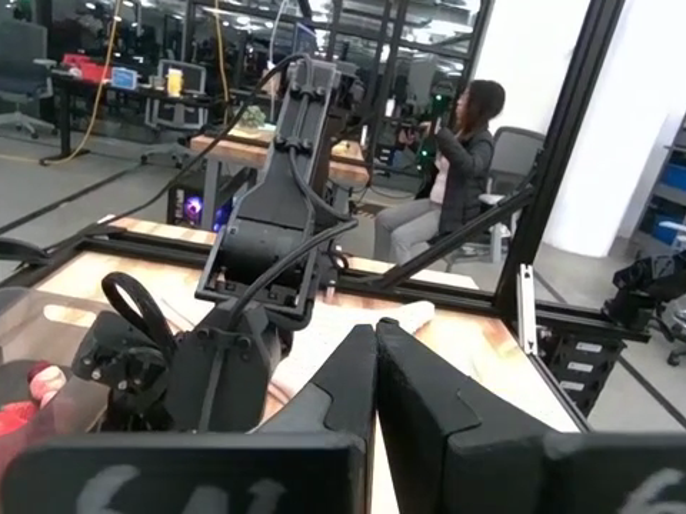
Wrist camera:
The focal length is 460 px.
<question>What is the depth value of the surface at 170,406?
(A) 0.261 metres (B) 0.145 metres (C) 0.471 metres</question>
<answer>(A) 0.261 metres</answer>
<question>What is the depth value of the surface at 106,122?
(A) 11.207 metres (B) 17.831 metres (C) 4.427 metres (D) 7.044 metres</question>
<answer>(C) 4.427 metres</answer>
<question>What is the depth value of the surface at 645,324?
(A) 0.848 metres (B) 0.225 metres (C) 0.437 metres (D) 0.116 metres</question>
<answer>(A) 0.848 metres</answer>
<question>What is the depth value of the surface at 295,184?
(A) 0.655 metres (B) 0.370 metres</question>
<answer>(B) 0.370 metres</answer>
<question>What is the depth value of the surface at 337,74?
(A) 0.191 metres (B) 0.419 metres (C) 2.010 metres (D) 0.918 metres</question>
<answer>(B) 0.419 metres</answer>
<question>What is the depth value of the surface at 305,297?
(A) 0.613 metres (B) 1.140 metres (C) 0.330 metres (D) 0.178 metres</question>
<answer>(C) 0.330 metres</answer>
